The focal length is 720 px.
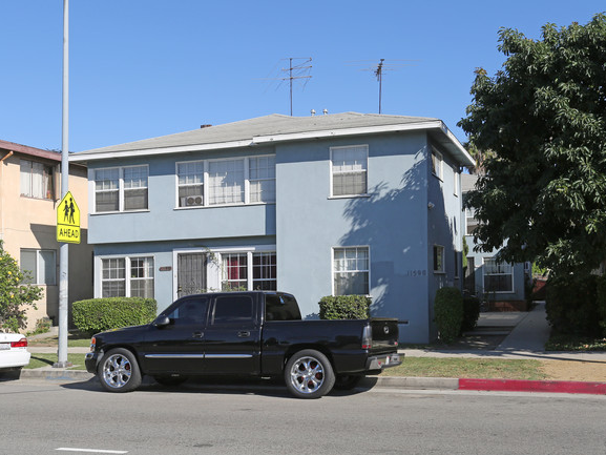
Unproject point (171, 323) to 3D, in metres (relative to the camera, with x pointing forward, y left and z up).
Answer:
(12.46, 2.29, -1.67)

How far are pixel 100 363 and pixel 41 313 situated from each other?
12.7 metres

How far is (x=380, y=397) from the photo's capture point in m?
11.7

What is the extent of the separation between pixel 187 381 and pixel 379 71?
48.9 ft

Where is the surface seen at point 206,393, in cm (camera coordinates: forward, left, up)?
(1243, 168, -288)

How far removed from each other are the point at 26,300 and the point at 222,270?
6.29 m

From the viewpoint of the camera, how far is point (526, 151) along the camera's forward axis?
16126 mm

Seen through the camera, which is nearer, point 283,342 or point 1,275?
point 283,342

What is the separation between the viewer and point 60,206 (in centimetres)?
1499

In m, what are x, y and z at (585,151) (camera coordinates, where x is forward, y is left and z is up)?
(14.59, -5.71, 1.53)

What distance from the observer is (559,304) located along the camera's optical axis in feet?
60.4

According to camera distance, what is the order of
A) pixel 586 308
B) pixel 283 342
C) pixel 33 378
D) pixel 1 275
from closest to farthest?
pixel 283 342 < pixel 33 378 < pixel 586 308 < pixel 1 275

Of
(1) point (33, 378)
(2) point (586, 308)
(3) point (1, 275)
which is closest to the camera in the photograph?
(1) point (33, 378)

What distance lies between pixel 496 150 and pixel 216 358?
8.89 metres

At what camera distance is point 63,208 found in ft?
49.3

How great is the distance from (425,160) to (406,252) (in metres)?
2.51

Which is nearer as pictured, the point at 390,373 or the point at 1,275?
the point at 390,373

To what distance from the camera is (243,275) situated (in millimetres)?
21346

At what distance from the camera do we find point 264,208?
20951 millimetres

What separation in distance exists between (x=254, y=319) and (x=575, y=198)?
6917 mm

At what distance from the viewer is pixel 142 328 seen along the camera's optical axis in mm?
12606

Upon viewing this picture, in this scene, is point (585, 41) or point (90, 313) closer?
point (585, 41)

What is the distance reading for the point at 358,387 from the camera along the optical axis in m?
12.8
